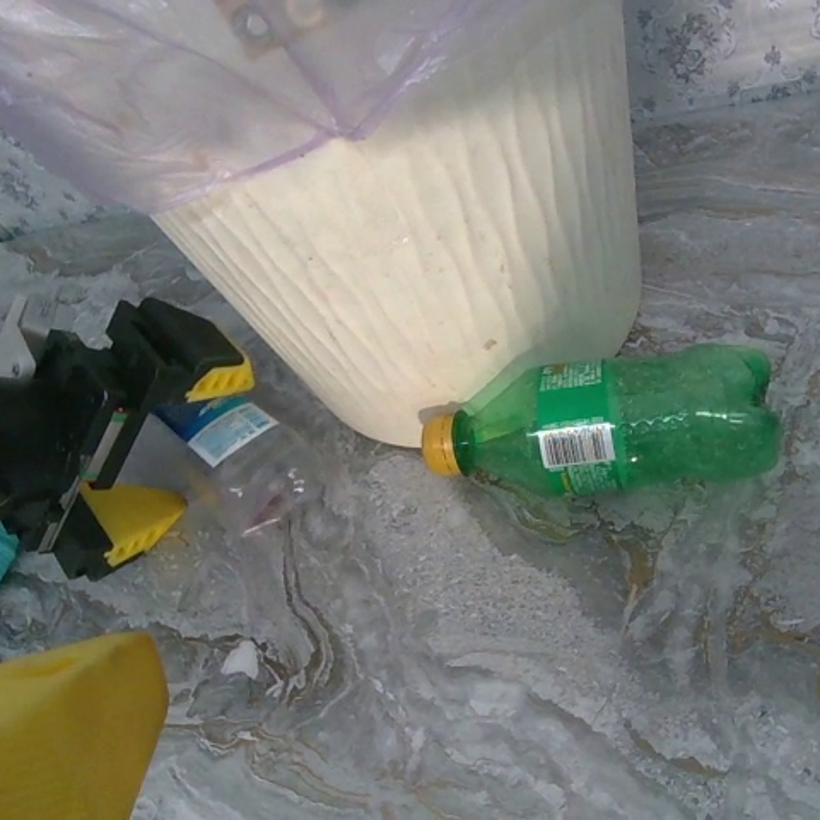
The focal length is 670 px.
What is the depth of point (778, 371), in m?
0.336
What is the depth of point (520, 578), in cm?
31.1
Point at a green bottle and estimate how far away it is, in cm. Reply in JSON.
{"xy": [620, 419], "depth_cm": 27.9}
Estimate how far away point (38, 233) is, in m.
0.711
